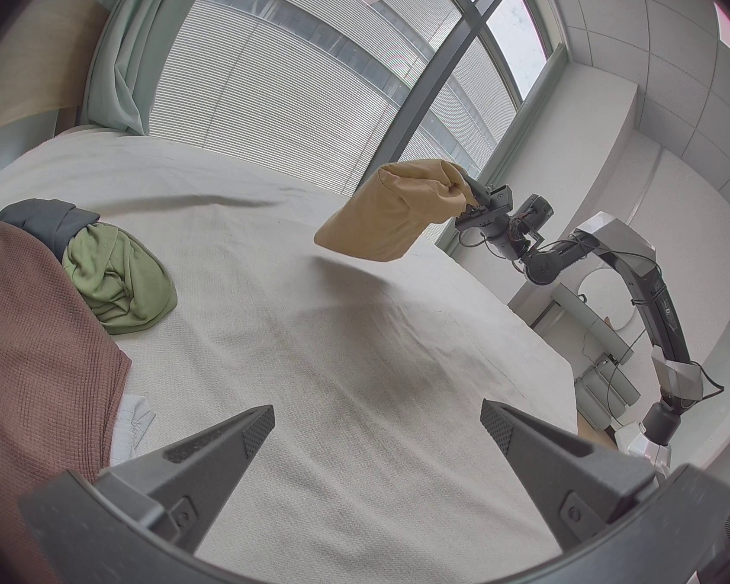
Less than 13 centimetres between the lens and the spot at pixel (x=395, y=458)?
no

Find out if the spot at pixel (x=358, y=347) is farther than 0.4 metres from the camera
no

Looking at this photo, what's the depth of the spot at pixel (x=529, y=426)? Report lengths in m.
Depth: 0.060 metres.

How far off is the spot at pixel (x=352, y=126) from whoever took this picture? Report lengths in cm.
It's about 110.9 centimetres away.

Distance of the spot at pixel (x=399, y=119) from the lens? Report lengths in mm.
I'd estimate 1199 millimetres.

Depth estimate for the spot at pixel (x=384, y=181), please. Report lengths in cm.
Around 26.1 centimetres.

